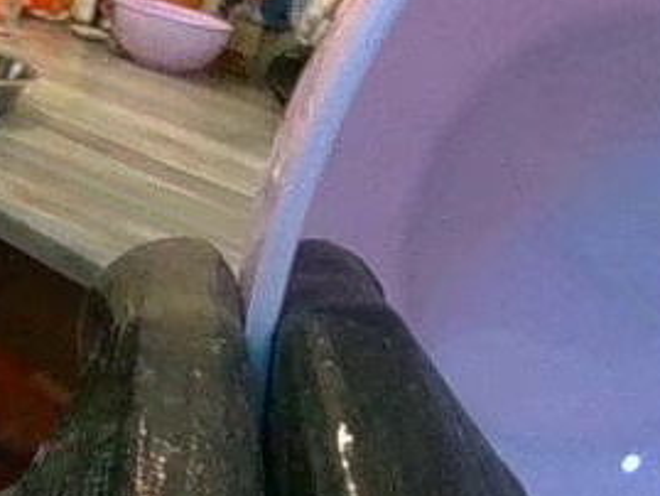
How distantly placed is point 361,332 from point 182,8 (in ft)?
3.645

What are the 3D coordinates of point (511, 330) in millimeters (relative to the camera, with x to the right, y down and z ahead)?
(24, 11, 136)

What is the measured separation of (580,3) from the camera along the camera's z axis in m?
0.120

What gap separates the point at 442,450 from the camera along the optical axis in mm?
66

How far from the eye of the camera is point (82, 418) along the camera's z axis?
65mm

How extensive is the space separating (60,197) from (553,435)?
0.445m

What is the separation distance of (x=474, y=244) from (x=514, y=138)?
0.014 m

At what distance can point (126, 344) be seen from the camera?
70 millimetres

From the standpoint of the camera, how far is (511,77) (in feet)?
0.399

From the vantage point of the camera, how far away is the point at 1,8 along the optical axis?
0.954 m

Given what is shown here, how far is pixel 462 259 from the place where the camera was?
129 mm

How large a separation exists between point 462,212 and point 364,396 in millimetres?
61

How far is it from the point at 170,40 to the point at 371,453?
1.007 meters

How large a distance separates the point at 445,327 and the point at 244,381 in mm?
64

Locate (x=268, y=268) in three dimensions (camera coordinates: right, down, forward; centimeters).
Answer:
(-0.5, 0.2, 7.9)

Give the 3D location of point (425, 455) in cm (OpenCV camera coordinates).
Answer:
(0.6, 1.3, 6.6)

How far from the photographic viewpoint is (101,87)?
34.58 inches

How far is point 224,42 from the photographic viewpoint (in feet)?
3.556
